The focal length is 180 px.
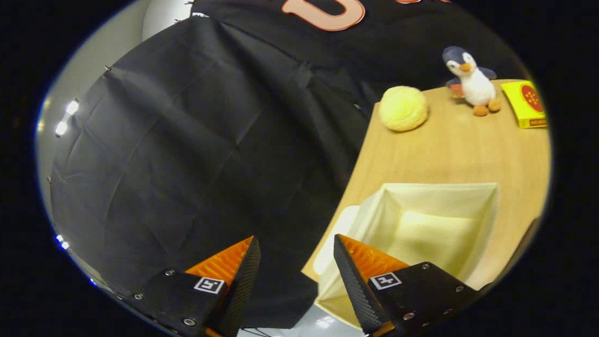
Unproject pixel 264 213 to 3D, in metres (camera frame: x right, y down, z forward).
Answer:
(-0.145, 0.217, 0.718)

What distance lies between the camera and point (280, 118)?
31.31 inches

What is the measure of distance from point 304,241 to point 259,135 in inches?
24.33

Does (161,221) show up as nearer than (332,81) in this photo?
Yes

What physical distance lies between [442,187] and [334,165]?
81.2 cm

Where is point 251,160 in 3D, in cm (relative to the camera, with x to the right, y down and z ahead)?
(-19.8, -3.9, 71.1)

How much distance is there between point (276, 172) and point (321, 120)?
0.410 meters

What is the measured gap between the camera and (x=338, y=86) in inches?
33.40

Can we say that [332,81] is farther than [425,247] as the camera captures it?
Yes

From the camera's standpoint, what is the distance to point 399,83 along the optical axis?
66.7 centimetres

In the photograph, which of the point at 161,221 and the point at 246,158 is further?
the point at 246,158

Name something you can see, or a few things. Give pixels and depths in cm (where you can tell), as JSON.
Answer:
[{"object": "storage box", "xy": [473, 218]}, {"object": "penguin toy", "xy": [472, 80]}, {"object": "wooden table", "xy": [444, 153], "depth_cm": 34.3}, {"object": "yellow plush ball", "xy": [403, 108], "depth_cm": 42.6}, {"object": "yellow carton", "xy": [526, 103]}, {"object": "black cloth wall", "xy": [201, 153], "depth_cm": 59.7}]

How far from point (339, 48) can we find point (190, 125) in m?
0.768

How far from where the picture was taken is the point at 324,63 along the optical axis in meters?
0.764

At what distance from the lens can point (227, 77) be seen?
0.667 m

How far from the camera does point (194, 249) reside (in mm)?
524

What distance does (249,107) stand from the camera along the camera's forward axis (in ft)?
2.352

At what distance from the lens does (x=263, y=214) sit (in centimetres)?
71.4
